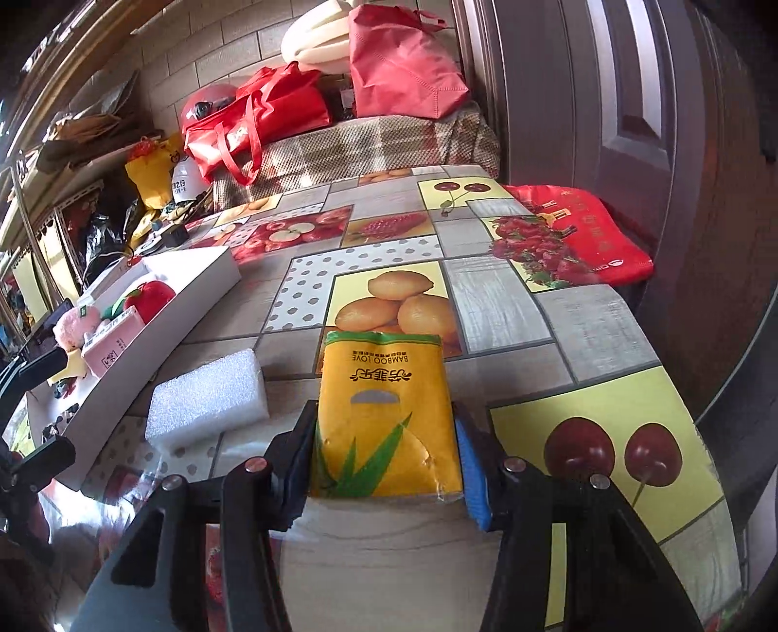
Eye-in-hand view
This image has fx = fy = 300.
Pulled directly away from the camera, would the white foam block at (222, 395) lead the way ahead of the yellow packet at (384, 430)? yes
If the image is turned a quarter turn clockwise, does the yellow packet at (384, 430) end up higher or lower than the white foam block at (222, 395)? lower
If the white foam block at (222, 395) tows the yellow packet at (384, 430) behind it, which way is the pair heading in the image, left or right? left
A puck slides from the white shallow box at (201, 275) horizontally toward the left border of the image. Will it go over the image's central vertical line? no
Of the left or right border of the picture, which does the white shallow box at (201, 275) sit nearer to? left
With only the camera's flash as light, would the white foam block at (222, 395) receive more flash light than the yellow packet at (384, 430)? no
